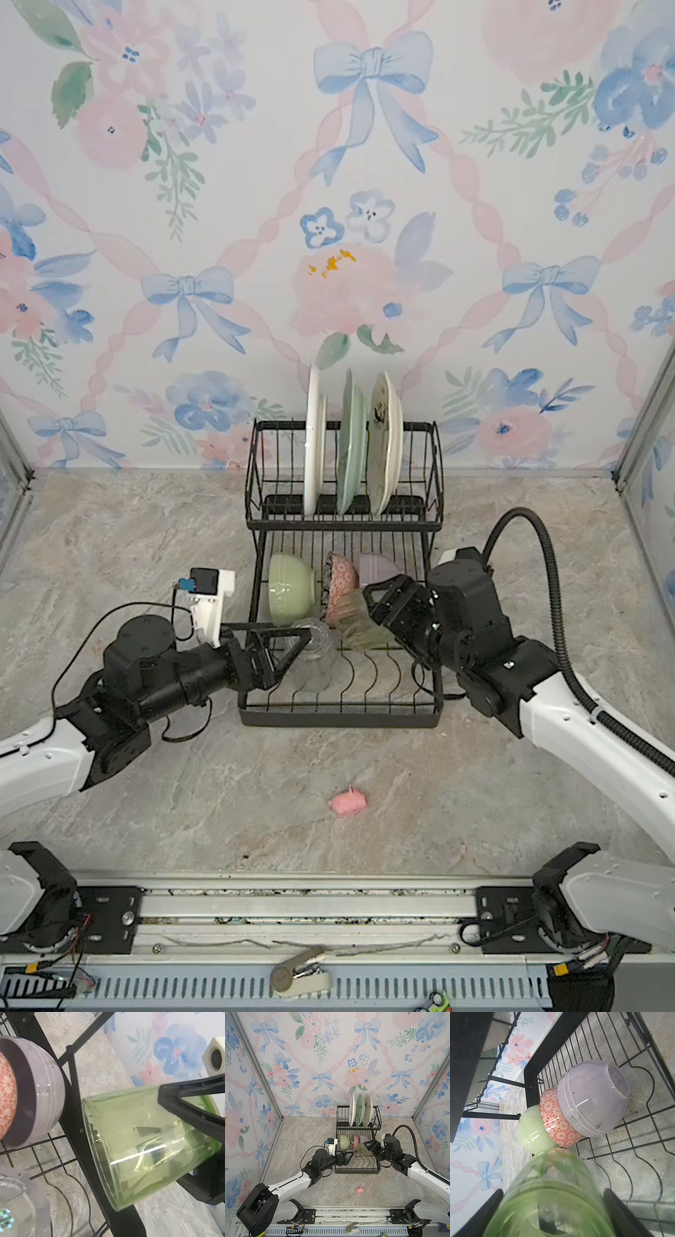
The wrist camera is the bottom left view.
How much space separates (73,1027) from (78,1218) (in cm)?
44.6

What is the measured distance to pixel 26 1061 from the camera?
0.235 meters

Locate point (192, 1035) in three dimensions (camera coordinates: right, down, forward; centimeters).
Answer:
(21.6, -22.6, 67.8)

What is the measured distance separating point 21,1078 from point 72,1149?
0.152 m

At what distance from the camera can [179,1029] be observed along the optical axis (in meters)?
0.695

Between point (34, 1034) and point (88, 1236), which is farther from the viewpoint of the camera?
point (34, 1034)

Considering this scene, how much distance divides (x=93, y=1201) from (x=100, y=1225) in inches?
1.28

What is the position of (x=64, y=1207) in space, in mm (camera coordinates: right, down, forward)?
(-64, 101, 337)

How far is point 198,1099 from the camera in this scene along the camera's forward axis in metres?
0.187

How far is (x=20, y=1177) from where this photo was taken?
0.592 ft

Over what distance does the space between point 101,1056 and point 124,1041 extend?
0.546 feet

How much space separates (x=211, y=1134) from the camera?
0.169 m

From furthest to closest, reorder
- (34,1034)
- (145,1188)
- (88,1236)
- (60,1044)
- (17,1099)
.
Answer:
(60,1044)
(34,1034)
(88,1236)
(17,1099)
(145,1188)

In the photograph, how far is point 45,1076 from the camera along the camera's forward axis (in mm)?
244

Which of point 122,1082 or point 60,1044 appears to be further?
point 122,1082

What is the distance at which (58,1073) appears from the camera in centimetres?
26.4

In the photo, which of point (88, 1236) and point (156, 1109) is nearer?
point (156, 1109)

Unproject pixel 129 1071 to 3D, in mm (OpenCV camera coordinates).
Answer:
(51, -158, 792)

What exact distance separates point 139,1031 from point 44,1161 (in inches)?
21.37

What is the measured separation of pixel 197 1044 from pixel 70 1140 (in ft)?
1.572

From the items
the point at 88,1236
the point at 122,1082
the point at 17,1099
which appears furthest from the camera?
the point at 122,1082

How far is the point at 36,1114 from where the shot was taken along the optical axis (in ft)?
0.789

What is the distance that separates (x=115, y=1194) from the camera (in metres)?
0.166
